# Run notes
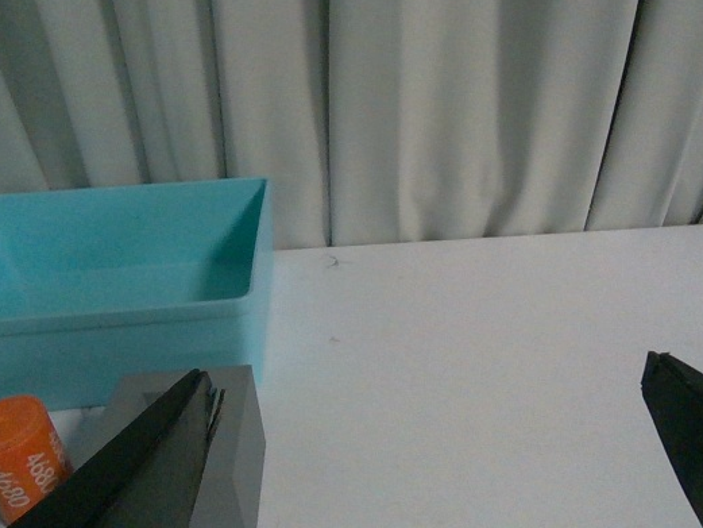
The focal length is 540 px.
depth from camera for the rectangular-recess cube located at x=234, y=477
approx. 30.1 centimeters
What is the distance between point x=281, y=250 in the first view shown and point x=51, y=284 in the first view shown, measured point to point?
approx. 25.8 centimeters
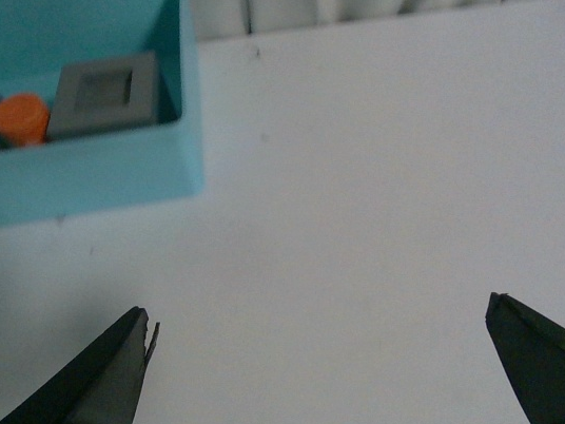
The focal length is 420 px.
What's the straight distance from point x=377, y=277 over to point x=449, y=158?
approx. 14.7 centimeters
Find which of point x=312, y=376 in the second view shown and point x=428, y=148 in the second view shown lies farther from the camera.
point x=428, y=148 in the second view shown
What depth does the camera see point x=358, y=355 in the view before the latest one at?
approx. 48.8 centimeters
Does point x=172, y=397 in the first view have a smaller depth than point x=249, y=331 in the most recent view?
yes
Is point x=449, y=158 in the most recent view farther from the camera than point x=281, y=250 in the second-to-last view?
no
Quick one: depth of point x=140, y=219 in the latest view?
approx. 38.6 centimeters
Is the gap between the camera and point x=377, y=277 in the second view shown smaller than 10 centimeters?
no
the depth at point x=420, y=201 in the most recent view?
approx. 38.6 centimeters
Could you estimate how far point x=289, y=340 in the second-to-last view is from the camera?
approx. 50.8 centimeters
